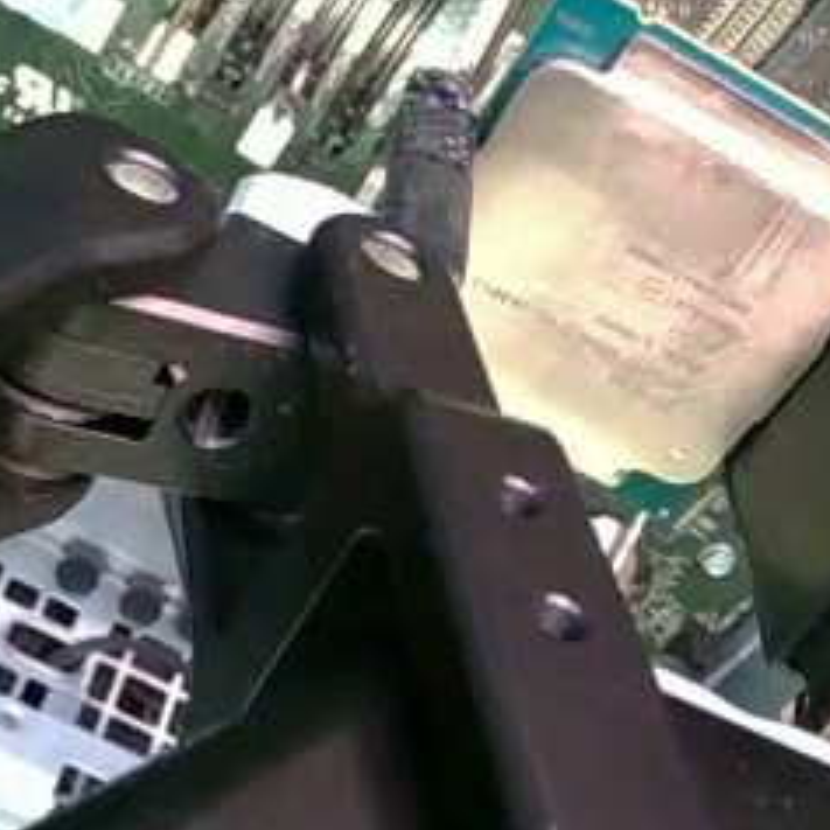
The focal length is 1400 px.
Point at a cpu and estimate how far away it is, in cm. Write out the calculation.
Position in the image: (677, 260)
Opposite edges: (476, 149), (812, 359)
Apparent span = sqrt((812 - 476)^2 + (359 - 149)^2) = 396 px
Physical span ≈ 4.2 cm
Distance = focal length * physical span / apparent span = 1400 * 4.2 / 396 = 14.8 cm
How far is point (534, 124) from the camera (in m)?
0.135
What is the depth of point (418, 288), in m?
0.108
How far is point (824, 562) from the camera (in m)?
0.134
